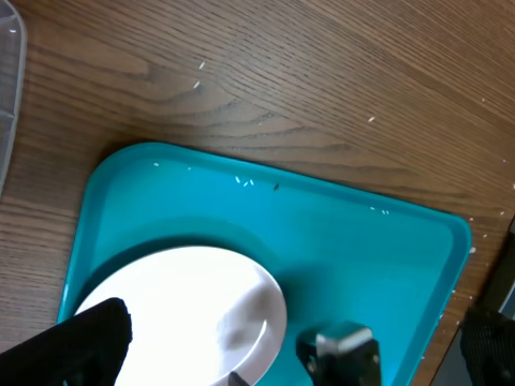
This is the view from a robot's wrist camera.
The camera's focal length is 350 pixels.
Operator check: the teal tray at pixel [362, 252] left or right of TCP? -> Right
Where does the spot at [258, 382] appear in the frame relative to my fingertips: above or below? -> Below
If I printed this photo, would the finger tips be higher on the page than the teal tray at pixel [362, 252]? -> No
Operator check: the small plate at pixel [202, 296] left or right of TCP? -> Left
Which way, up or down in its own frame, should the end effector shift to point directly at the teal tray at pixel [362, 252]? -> Down
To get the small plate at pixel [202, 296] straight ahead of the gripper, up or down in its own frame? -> Down
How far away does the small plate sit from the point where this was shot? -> Approx. 307 millimeters
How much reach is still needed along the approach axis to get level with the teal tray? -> Approx. 238 millimeters
